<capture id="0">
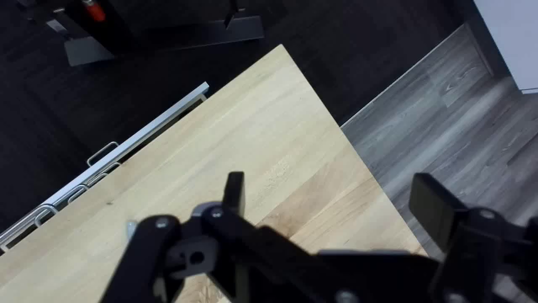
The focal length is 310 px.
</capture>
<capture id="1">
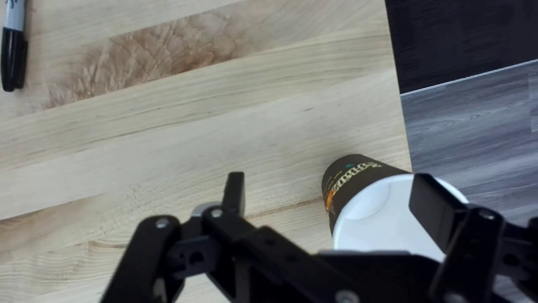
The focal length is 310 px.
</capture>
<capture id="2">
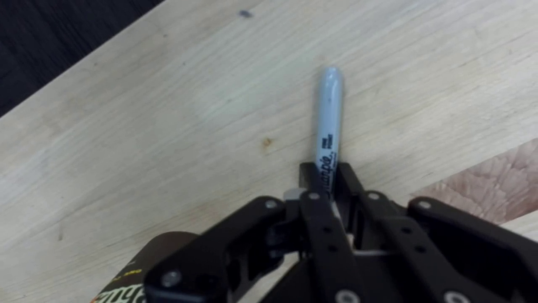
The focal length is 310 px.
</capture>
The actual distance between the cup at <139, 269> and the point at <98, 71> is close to 0.11 m.
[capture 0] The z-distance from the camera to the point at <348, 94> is 1.33 m.
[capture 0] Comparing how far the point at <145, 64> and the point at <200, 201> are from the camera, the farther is the point at <145, 64>.
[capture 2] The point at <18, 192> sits 0.19 m from the camera.
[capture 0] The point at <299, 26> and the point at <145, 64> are 0.61 m apart.
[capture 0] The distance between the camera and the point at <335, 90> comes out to 1.31 m.
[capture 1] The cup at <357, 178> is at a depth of 0.21 m.
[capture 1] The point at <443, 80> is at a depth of 1.12 m.
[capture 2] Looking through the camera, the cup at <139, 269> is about 0.16 m away.
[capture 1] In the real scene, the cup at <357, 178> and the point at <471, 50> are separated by 1.17 m, point to point.
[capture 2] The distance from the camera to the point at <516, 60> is 0.15 m.
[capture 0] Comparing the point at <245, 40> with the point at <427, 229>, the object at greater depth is the point at <245, 40>.
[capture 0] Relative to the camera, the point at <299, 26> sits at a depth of 1.24 m.
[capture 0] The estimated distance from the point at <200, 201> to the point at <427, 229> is 0.26 m.
